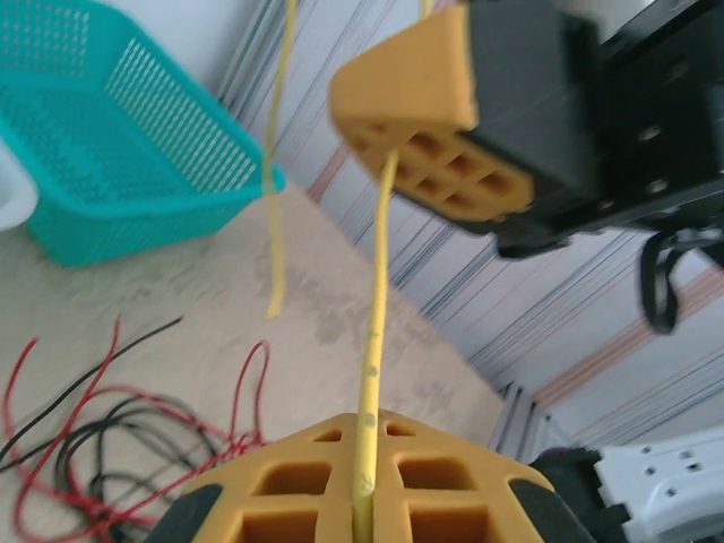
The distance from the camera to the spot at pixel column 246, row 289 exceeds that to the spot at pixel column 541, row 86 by 39.2 cm.
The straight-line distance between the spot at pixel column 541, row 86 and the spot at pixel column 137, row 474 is 34.5 cm.
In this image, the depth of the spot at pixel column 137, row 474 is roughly 31.2 cm.
